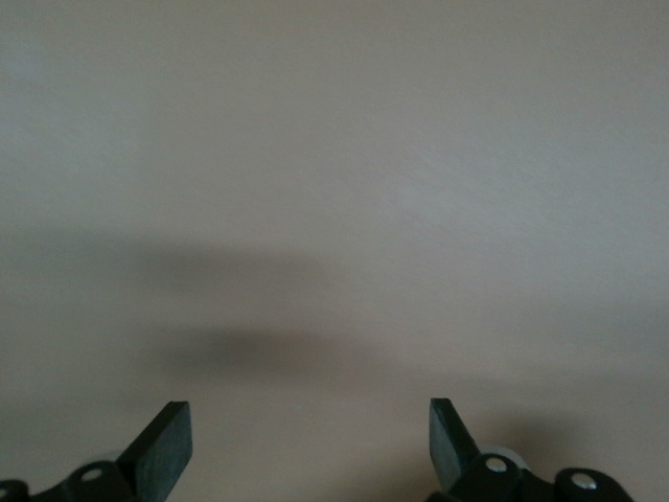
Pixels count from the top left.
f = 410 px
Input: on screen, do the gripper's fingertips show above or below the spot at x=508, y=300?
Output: Below.
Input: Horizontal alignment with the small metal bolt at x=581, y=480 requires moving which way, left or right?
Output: Right.
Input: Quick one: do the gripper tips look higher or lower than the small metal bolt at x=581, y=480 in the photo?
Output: Higher.
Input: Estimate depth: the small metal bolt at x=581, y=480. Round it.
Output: 9cm.
